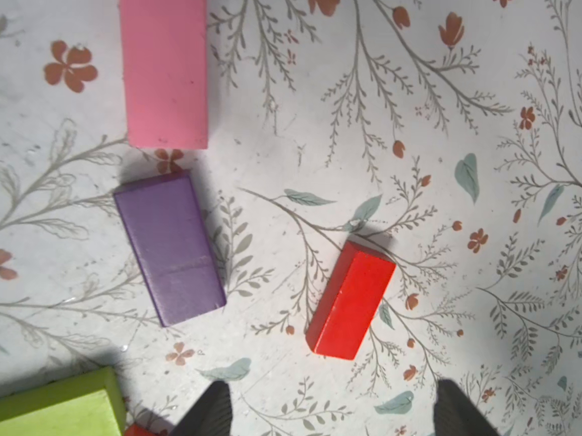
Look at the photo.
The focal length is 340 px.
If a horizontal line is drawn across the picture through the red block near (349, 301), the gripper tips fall below it.
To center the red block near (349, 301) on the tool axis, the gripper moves 0.011 m to the right and 0.039 m down.
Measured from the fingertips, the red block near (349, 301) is 0.090 m away.
